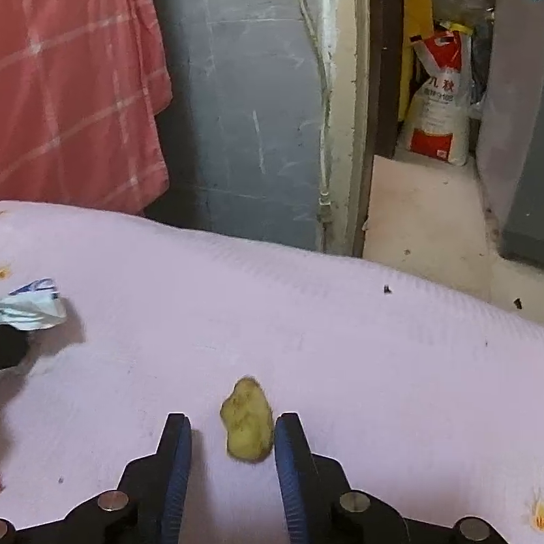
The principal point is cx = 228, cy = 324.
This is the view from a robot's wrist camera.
### Where is the yellowish scrap located with respect to the camera? Answer as x, y, z in cm, with axes x right, y down, z forward.
(0.7, 3.1, 12.4)

### Measured from the camera, what are the coordinates of the wrapper along x right, y down, z forward? Please use cm.
(-7.8, -0.5, 14.8)

